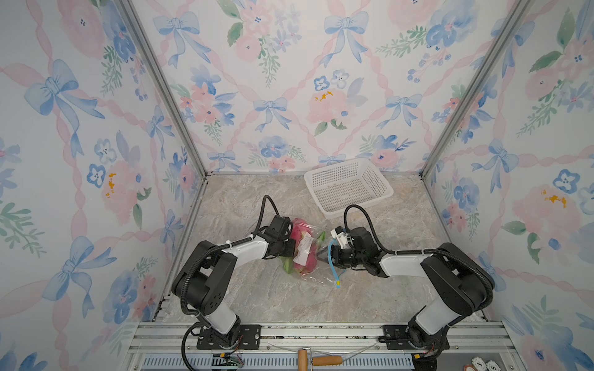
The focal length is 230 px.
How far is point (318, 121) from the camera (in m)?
1.034
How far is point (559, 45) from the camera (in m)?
0.618
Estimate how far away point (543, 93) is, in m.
0.651
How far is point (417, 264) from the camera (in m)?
0.546
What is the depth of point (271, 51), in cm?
82.0
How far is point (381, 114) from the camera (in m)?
1.009
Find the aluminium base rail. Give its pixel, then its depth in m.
(261, 347), 0.745 m
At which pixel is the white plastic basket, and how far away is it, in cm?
(343, 189), 115.6 cm
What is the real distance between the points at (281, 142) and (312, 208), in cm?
35.2
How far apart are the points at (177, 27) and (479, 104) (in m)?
1.119
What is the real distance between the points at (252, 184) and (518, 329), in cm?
114.5
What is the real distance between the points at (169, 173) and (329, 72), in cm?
76.0
